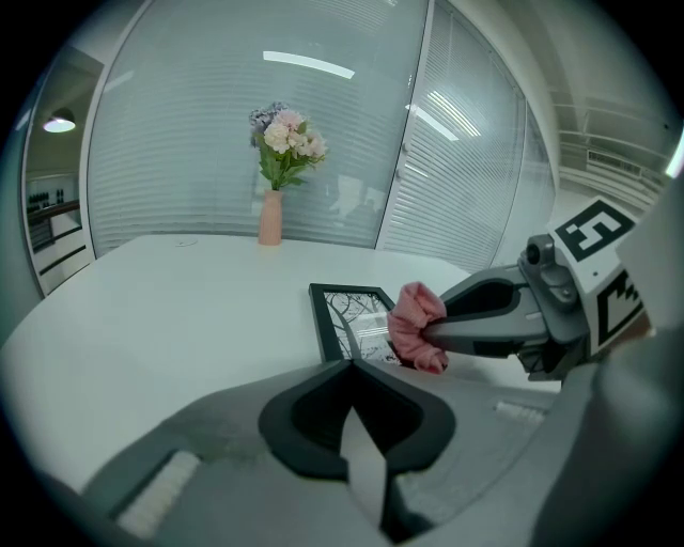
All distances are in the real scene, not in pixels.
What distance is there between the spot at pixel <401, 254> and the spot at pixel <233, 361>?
58.6 cm

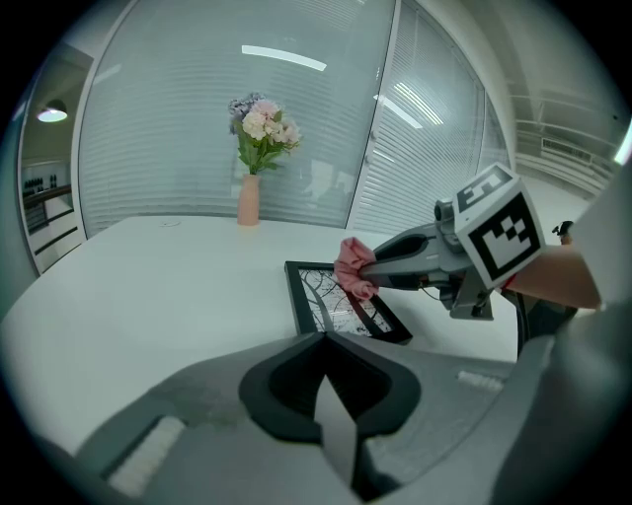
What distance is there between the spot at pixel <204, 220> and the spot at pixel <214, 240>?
15.3 cm

